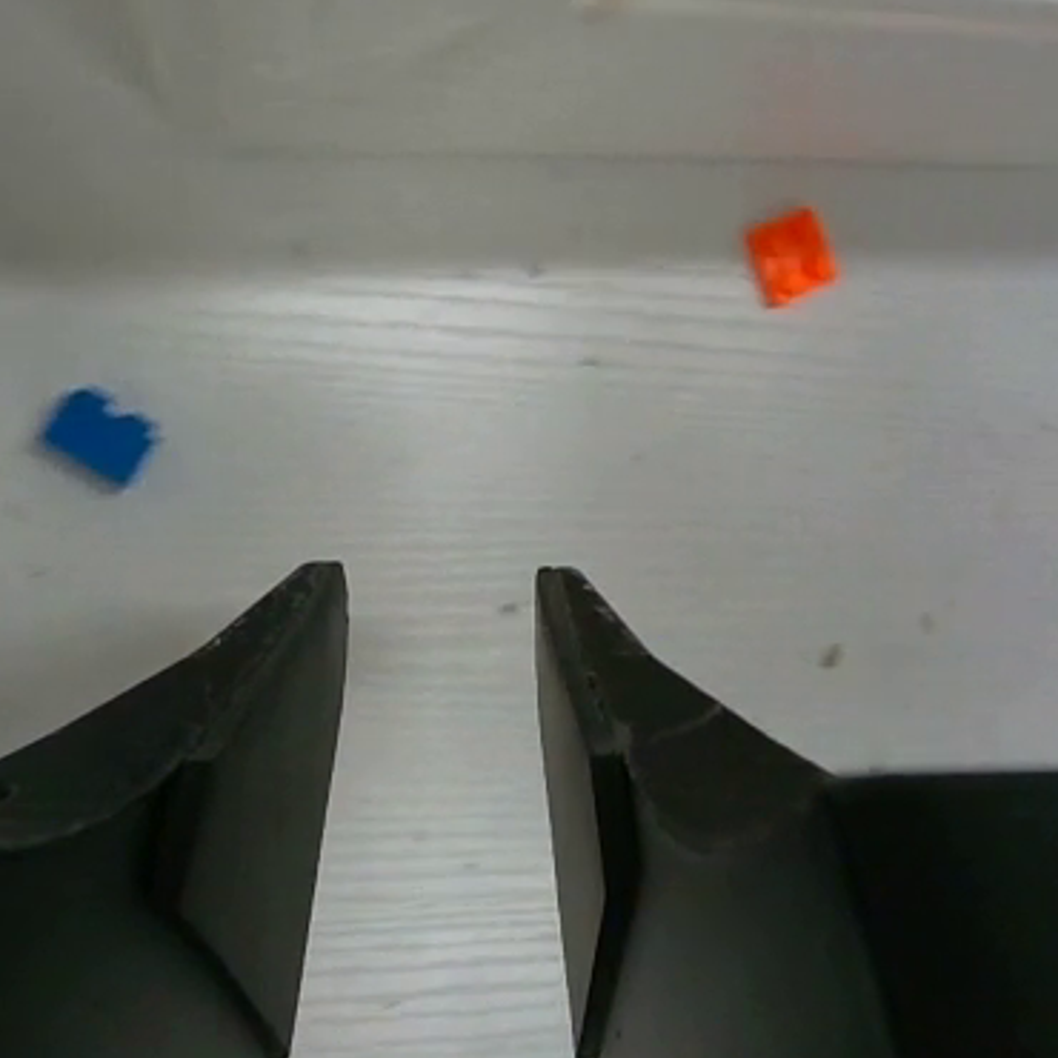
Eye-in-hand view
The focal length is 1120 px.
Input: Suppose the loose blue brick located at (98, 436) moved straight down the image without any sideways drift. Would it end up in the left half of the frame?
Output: yes
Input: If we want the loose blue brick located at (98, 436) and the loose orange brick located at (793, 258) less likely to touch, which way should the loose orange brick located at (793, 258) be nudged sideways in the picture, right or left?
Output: right
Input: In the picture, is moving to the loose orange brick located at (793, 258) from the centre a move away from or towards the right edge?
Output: towards
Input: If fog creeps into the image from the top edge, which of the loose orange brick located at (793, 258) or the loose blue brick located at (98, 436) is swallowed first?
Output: the loose orange brick
